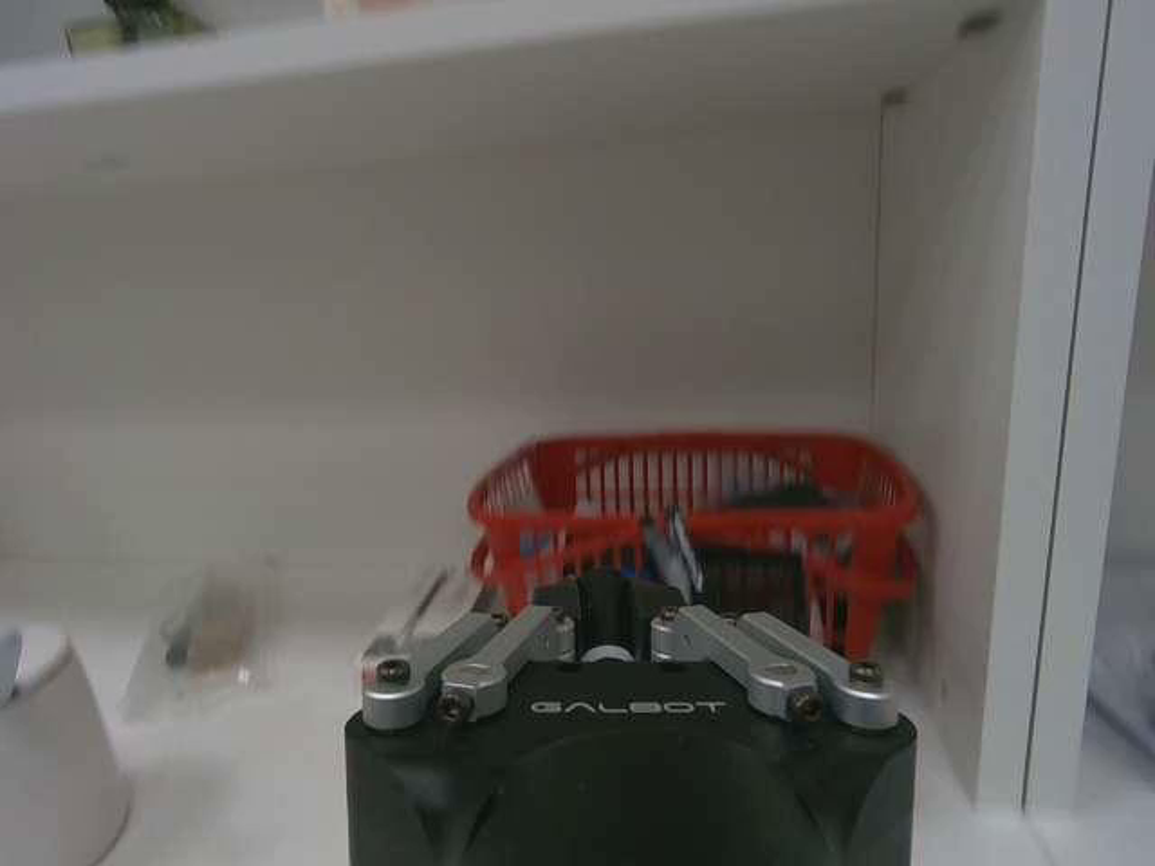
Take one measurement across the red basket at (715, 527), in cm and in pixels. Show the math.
True size ≈ 24.8 cm
Opposite edges: (472, 494), (912, 555)
Size in pixels = √((912 - 472)² + (555 - 494)²) = 444 px
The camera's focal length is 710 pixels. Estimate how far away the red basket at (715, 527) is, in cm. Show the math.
Depth = focal length × true size / size in pixels = 710 × 24.8 / 444 = 39.7 cm
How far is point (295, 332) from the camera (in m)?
0.559
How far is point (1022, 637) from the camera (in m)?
0.279
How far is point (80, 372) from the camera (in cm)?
61.1
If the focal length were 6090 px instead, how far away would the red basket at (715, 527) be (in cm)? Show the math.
Depth = focal length × true size / size in pixels = 6090 × 24.8 / 444 = 340.2 cm
